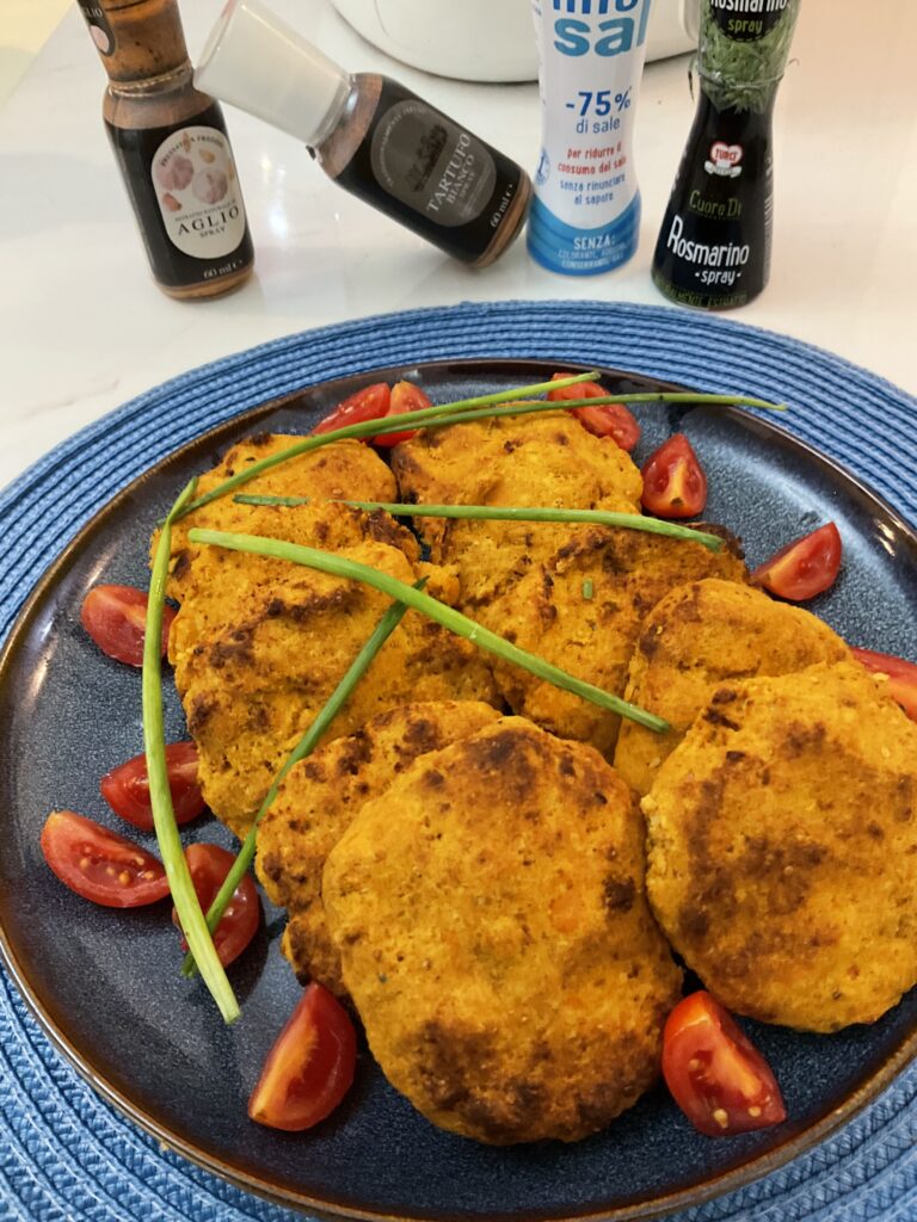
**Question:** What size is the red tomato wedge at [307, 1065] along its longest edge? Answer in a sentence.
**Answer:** At full length, the red tomato wedge at [307, 1065] measures close to 3.2 centimetres.

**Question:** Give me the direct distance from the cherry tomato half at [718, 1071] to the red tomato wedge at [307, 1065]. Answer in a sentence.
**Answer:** The distance of the cherry tomato half at [718, 1071] from the red tomato wedge at [307, 1065] is about 9.1 centimetres.

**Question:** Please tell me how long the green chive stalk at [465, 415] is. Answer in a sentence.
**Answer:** The maximum extent of the green chive stalk at [465, 415] is roughly 16.8 centimetres.

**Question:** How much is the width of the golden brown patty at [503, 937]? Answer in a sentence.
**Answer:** The breadth of the golden brown patty at [503, 937] is about 8.8 centimetres.

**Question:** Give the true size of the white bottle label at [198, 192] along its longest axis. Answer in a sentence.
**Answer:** The length of the white bottle label at [198, 192] is about 4.7 centimetres.

